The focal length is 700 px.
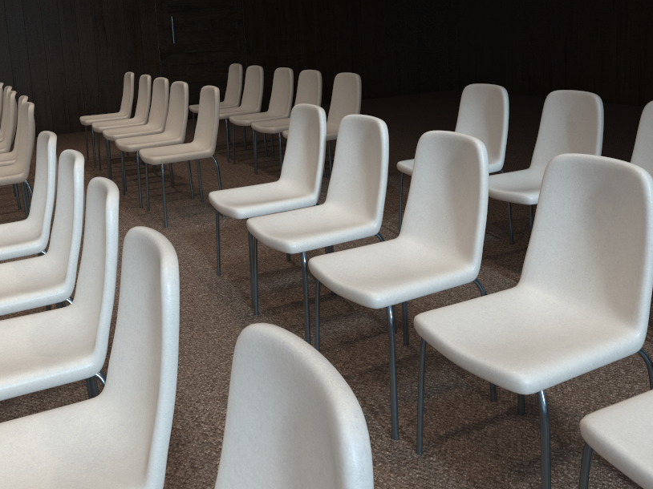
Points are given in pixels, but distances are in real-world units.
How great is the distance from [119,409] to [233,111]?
5571mm

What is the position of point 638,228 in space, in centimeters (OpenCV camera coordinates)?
(83, -5, 192)

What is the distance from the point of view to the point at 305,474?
1007 millimetres

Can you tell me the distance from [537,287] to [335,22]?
359 inches

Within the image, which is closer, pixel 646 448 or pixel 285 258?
pixel 646 448

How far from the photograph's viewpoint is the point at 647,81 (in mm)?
8867

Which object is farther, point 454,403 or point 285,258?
point 285,258

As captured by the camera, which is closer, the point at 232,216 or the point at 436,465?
the point at 436,465

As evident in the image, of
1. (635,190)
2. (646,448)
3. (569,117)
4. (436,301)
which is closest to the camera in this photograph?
(646,448)

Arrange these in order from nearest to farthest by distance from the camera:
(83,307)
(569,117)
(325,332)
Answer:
(83,307), (325,332), (569,117)

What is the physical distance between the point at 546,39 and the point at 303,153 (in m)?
7.71

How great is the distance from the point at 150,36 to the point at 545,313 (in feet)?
27.5

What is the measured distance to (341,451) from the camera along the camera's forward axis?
82 centimetres

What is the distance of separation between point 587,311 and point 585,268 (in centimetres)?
13

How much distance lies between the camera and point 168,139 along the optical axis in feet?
17.7

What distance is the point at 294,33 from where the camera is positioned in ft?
33.8

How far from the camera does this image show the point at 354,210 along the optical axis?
3135mm

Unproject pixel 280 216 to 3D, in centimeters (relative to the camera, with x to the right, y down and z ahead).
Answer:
(-21, -13, 314)

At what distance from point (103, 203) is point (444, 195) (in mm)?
1233

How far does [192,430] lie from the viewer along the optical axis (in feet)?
8.03

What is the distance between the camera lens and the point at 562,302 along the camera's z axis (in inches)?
84.4

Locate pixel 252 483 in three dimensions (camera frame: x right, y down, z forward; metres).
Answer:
(-0.11, 0.35, 1.12)

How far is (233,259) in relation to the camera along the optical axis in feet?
13.3
